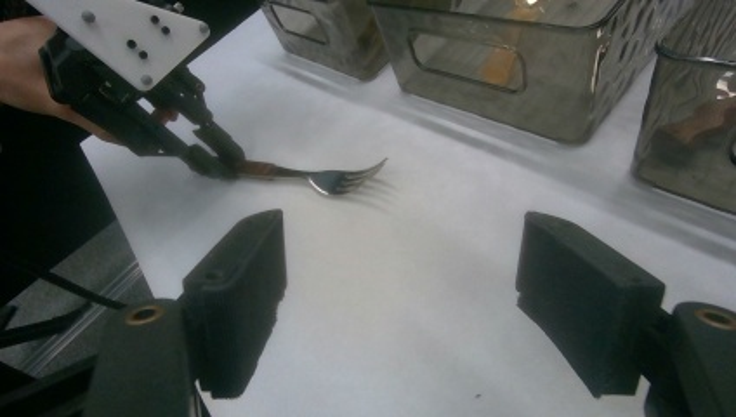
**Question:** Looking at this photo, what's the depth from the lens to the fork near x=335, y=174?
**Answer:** From the lens, the fork near x=335, y=174 is about 274 mm away.

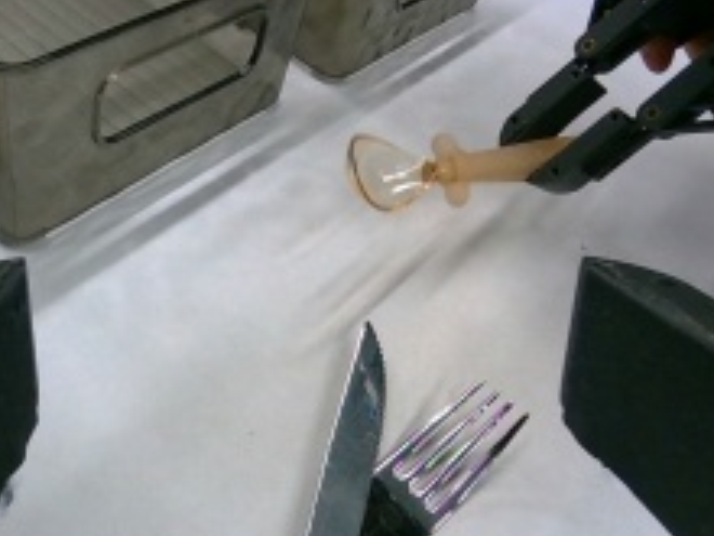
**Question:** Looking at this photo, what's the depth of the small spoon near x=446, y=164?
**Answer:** From the lens, the small spoon near x=446, y=164 is about 267 mm away.

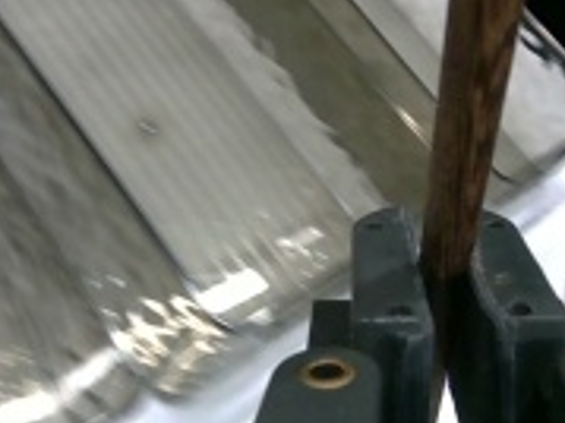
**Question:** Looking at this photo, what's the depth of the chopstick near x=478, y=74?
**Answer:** From the lens, the chopstick near x=478, y=74 is about 69 mm away.

